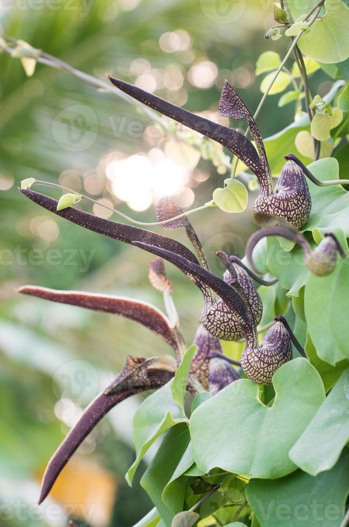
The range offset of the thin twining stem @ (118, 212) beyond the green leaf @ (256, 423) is 11.7 centimetres.
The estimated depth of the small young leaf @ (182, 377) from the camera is 61.3 centimetres.
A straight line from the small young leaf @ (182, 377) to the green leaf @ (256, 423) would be 8.7 centimetres long.
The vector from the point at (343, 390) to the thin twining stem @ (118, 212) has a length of 25.2 centimetres.
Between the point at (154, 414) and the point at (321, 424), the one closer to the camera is the point at (321, 424).
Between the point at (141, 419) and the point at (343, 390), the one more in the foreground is the point at (343, 390).
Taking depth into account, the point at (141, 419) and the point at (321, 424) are 19.9 centimetres apart.
